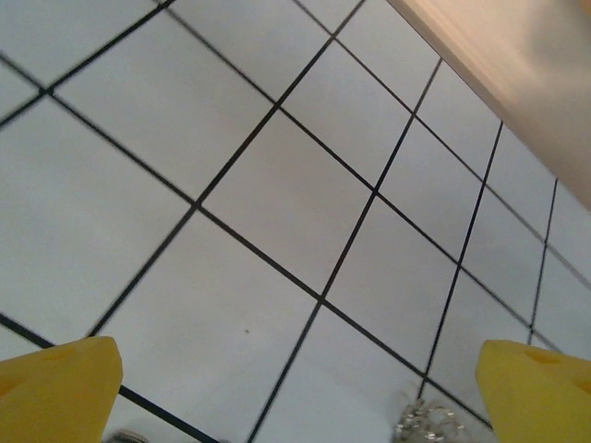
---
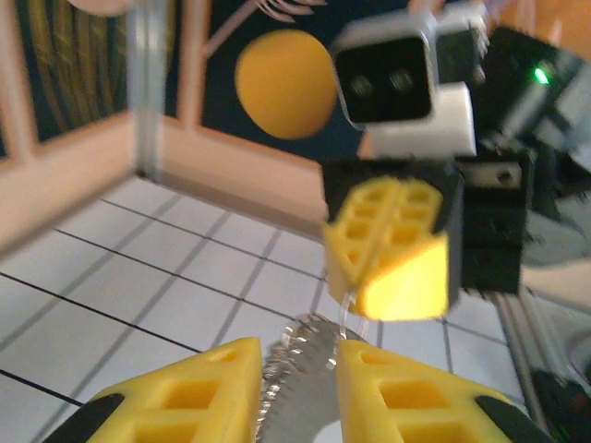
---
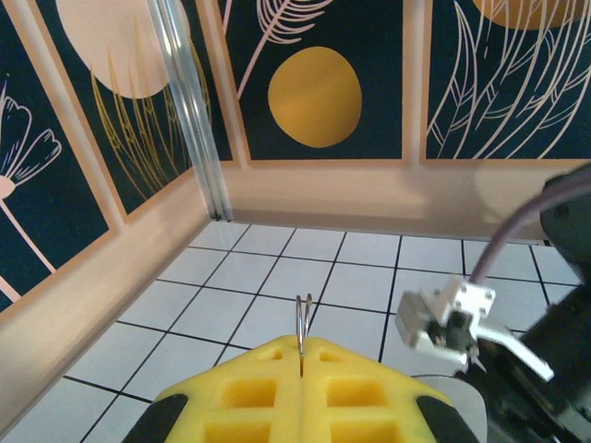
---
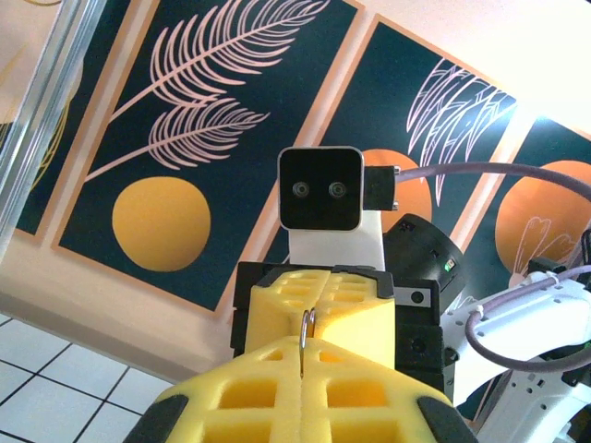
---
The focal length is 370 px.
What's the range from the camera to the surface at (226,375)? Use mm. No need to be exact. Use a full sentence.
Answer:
Along the camera's viewing axis, the surface at (226,375) is 71 mm out.
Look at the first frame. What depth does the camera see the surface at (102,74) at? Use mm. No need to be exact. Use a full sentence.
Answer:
The distance between the camera and the surface at (102,74) comes out to 213 mm.
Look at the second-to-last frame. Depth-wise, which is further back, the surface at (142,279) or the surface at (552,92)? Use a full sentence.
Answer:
When the surface at (142,279) and the surface at (552,92) are compared by camera distance, the farther is the surface at (142,279).
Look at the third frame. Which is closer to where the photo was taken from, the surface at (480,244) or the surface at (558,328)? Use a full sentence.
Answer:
Of the two, the surface at (480,244) and the surface at (558,328), the one nearest the camera is the surface at (558,328).
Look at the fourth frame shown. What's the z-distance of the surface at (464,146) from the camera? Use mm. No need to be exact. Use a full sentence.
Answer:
Measured from the camera, the surface at (464,146) is 684 mm away.
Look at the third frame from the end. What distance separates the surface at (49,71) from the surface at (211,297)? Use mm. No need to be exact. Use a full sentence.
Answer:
Measured point to point, the surface at (49,71) and the surface at (211,297) are 372 mm apart.
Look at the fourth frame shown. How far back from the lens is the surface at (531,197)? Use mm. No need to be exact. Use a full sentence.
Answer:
Relative to the camera, the surface at (531,197) sits at a depth of 709 mm.
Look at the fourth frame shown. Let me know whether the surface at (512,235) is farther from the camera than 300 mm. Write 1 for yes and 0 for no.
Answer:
1
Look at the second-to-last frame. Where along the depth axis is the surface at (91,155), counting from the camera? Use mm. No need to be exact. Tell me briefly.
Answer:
The surface at (91,155) is at a depth of 547 mm.
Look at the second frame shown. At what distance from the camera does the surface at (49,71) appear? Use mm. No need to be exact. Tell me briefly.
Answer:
The scene depth at the surface at (49,71) is 483 mm.
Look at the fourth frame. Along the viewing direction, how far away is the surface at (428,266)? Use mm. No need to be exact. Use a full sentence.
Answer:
The z-distance from the camera to the surface at (428,266) is 241 mm.
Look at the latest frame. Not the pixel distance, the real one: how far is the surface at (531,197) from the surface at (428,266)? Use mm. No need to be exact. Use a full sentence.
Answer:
The straight-line distance between the surface at (531,197) and the surface at (428,266) is 606 mm.
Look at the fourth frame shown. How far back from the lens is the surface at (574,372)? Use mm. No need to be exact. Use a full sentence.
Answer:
The surface at (574,372) appears at a camera distance of 372 mm.
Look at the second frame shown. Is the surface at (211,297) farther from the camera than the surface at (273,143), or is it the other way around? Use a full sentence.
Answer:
Of the surface at (211,297) and the surface at (273,143), the one sitting further away is the surface at (273,143).
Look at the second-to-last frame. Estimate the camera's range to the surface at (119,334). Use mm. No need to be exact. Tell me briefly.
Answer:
The scene depth at the surface at (119,334) is 536 mm.
